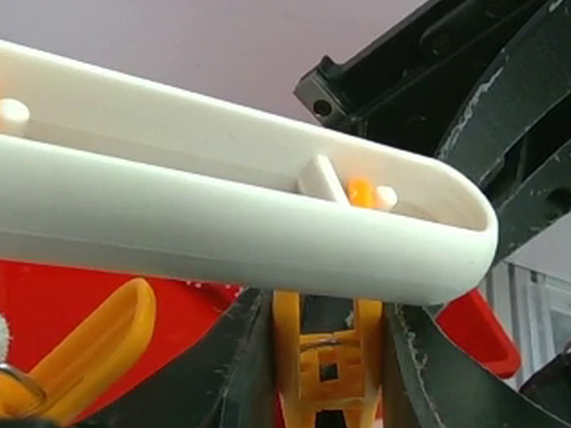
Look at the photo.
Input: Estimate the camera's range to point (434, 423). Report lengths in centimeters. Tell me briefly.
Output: From where the picture was taken, point (434, 423) is about 7.7 centimeters away.
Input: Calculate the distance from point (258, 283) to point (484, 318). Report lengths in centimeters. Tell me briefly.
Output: Measured point to point, point (258, 283) and point (484, 318) are 60.9 centimeters apart.
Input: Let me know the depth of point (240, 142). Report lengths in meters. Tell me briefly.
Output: The camera sees point (240, 142) at a depth of 0.098 meters.
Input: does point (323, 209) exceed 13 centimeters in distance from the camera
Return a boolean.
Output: false
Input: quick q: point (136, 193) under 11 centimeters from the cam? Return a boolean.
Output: true
